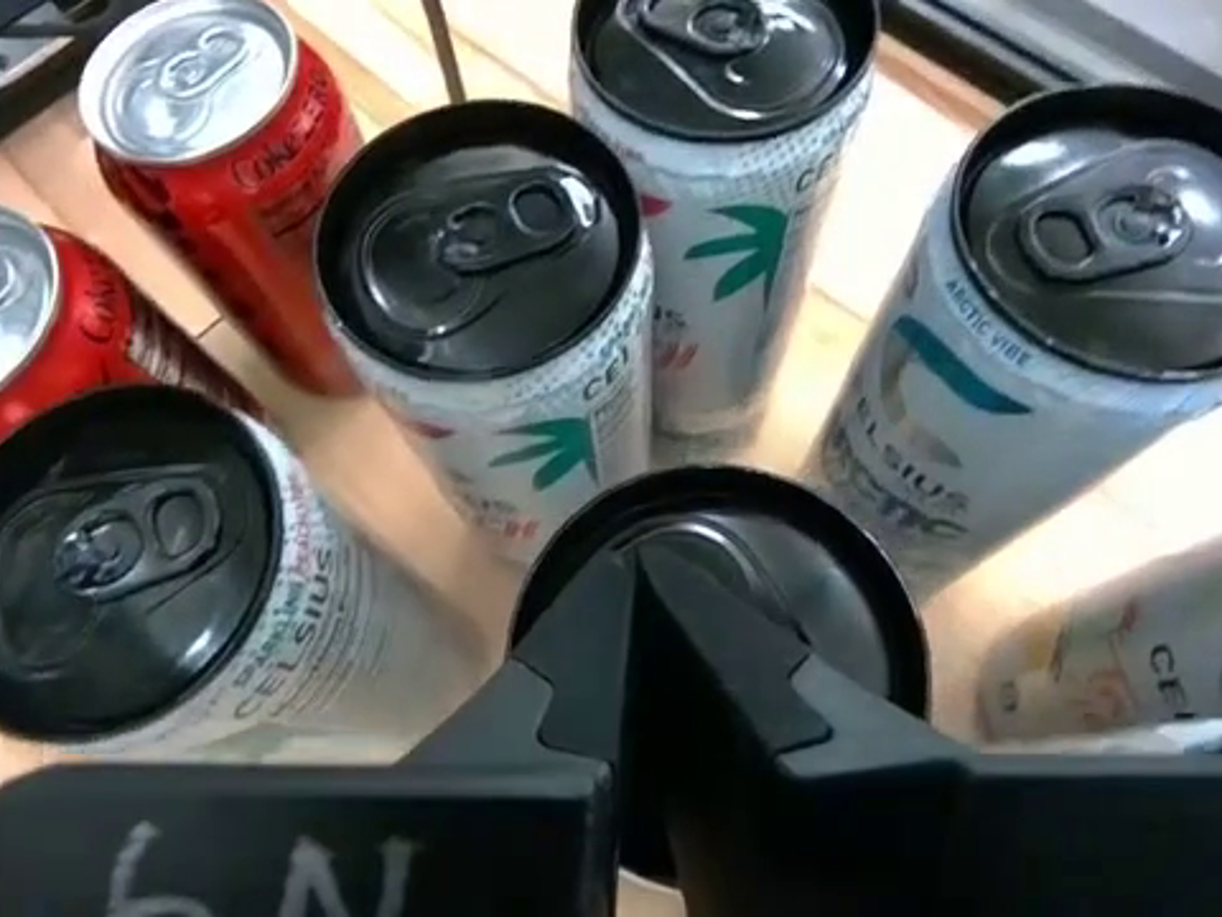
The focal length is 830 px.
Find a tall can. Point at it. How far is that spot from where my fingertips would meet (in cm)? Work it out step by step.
Where the fingertips would meet: pixel (649, 595), depth: about 10.9 cm
Tall can: pixel (484, 258), depth: about 12.3 cm
Ahead = object depth - fingertip depth = 12.3 - 10.9 = 1.4 cm
Right of the fingertips: about -2.3 cm
Down from the fingertips: about -4.7 cm
Total distance = sqrt(ahead^2 + right^2 + down^2) = sqrt(1.4^2 + (-2.3)^2 + (-4.7)^2) = 5.4 cm
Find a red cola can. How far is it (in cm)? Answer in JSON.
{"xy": [212, 105], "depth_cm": 18.0}
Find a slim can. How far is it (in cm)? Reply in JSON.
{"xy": [169, 615], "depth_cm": 10.8}
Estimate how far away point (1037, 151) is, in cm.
12.3
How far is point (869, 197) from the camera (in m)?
0.353
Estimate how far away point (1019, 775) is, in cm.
3.5
